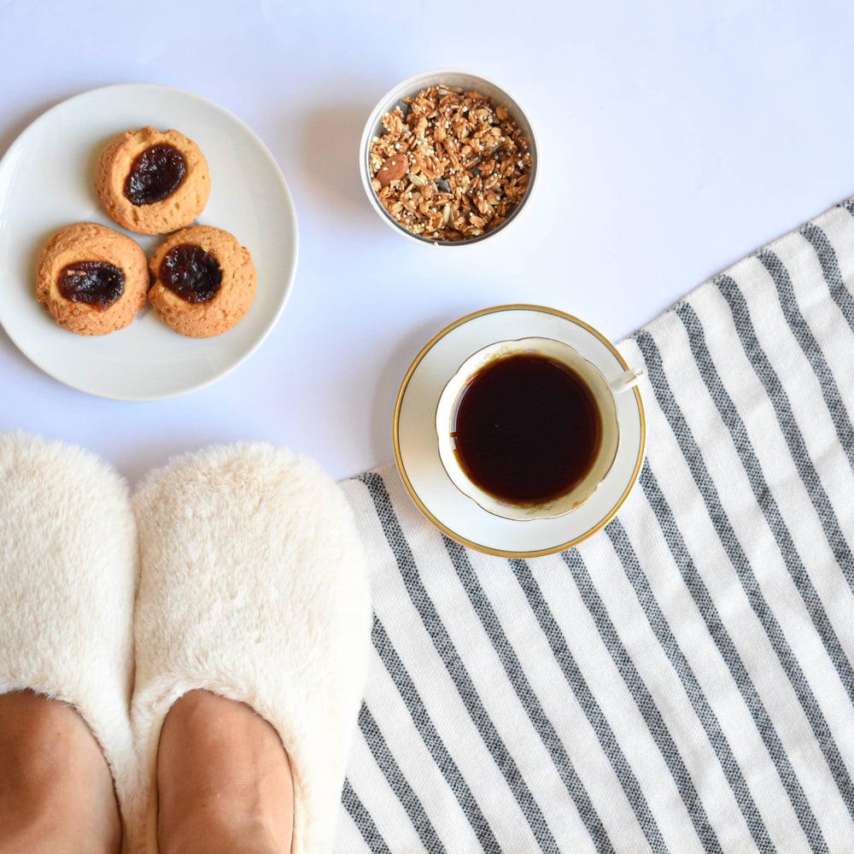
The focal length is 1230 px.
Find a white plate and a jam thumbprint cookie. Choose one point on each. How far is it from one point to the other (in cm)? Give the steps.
White plate: at (426, 445), depth: about 71.0 cm
Jam thumbprint cookie: at (152, 180), depth: about 68.2 cm
Offset across the image: about 21.1 cm
Depth offset = 71.0 - 68.2 = 2.8 cm
Straight-line distance = sqrt(offset across the image^2 + depth offset^2) = sqrt(21.1^2 + 2.8^2) = 21.3 cm
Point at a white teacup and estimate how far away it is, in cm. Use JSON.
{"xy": [599, 402], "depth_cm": 67.6}
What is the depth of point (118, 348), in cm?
69.7
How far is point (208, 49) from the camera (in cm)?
71.0
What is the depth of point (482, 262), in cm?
72.5
